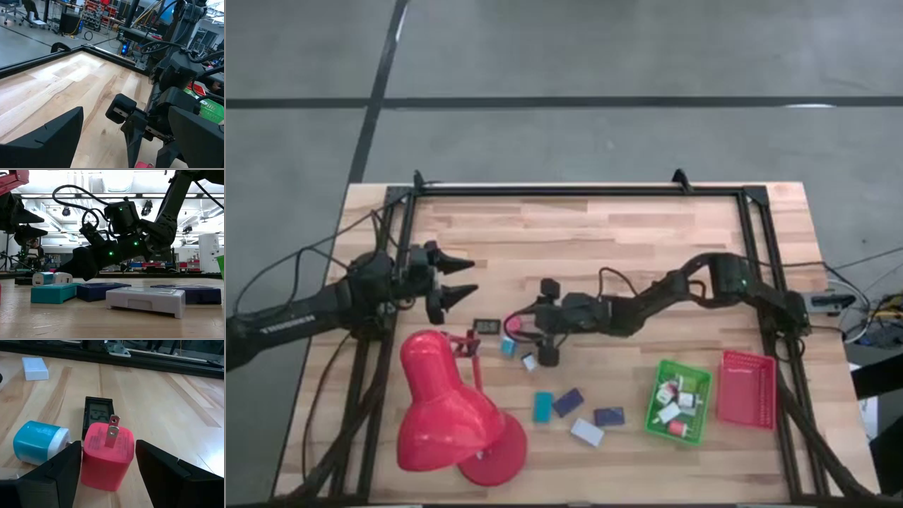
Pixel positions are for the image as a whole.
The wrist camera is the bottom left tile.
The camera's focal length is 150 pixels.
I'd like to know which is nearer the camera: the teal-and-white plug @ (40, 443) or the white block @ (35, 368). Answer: The teal-and-white plug.
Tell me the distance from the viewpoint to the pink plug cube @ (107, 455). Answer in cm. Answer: About 9.6 cm.
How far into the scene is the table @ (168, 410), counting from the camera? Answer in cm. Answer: About 23.2 cm.
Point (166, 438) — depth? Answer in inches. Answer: About 7.0 in.
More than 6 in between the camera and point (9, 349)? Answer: Yes.
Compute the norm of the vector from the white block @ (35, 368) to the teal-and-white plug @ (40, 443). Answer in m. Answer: About 0.172 m.
